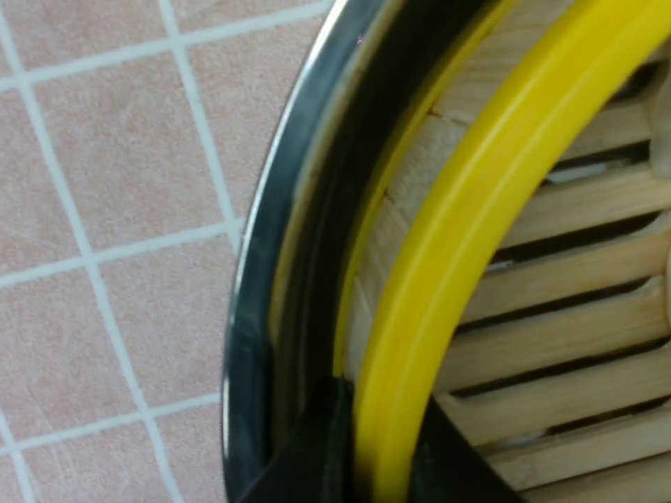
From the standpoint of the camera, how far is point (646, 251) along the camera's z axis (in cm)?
11.8

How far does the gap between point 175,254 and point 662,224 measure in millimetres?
115

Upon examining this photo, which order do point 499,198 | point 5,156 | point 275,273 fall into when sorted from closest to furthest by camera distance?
1. point 499,198
2. point 275,273
3. point 5,156

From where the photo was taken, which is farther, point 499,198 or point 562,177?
point 562,177

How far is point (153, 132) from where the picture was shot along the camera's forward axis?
0.16 metres

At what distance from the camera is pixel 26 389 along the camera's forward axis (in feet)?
0.58

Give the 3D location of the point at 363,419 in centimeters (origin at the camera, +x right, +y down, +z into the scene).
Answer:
(0.4, 2.2, 8.2)

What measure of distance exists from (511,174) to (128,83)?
115mm

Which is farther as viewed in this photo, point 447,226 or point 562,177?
point 562,177

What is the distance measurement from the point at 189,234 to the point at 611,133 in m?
0.10

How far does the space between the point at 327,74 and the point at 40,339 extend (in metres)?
0.12

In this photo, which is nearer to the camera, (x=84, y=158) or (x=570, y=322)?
(x=570, y=322)

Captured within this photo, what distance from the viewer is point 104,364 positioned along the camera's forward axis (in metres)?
0.18

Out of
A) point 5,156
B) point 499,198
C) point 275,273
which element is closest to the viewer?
point 499,198

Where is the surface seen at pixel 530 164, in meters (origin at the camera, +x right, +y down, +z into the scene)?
(0.022, -0.010, 0.070)

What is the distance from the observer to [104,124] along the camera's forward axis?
0.521 ft

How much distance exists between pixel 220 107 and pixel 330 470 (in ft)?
0.34

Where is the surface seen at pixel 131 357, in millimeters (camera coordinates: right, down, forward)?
(-56, 29, 176)

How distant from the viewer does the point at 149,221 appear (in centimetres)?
16.6

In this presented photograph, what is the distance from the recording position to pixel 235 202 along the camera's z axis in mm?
166

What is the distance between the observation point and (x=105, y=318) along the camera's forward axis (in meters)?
0.17

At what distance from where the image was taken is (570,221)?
11.6 centimetres

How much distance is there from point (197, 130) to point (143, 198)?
0.074ft
